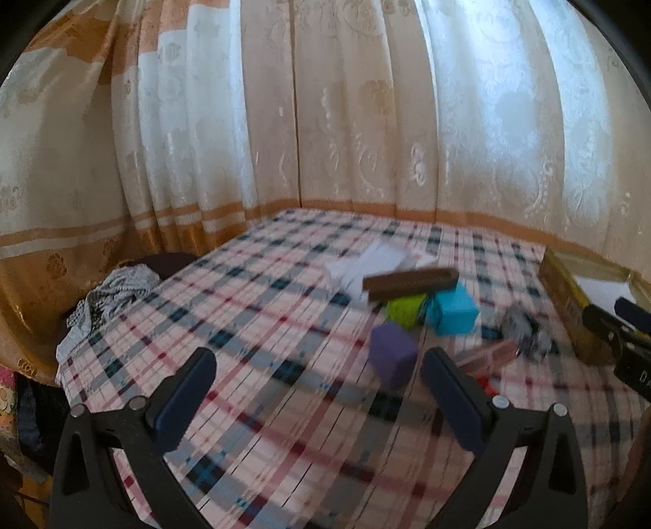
**Question:** How far is the blue block seen at column 454, row 309 located from the brown bar seen at column 411, row 281? Use centimeters. Just the number.
**Answer:** 4.8

**Question:** How far is the purple block seen at column 393, row 358 located from the point at column 323, row 383? Use centimeters. Just the number.
**Answer:** 6.1

**Question:** How far is the point at column 261, row 344 located from the point at column 487, row 162? Use centimeters. Just the number.
**Answer:** 49.7

